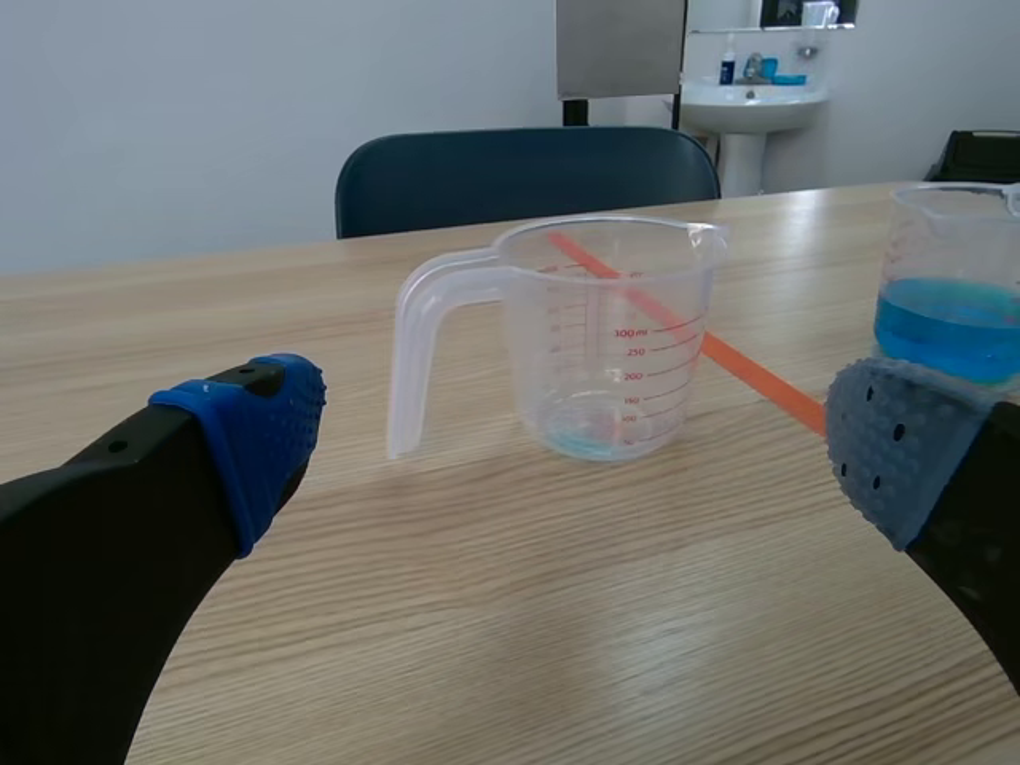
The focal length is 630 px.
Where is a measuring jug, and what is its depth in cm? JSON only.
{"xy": [603, 294], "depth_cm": 21.7}
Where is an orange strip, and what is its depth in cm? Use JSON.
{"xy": [794, 402], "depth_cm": 31.3}
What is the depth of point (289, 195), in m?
1.363
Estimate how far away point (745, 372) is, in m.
0.343
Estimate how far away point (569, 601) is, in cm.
20.5
